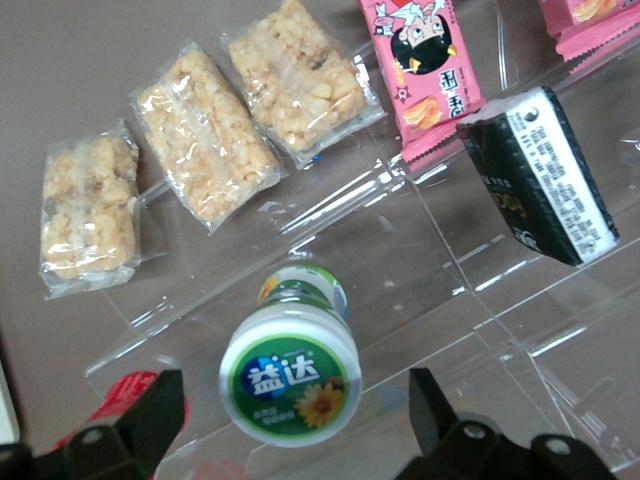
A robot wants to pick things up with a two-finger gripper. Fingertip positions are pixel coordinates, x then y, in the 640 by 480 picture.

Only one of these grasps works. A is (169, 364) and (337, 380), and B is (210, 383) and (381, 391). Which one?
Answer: B

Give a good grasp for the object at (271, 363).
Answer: [[213, 332], [381, 366]]

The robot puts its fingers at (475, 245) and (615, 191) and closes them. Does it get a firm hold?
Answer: Yes

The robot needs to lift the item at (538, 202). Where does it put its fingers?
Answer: [[526, 80], [527, 269]]

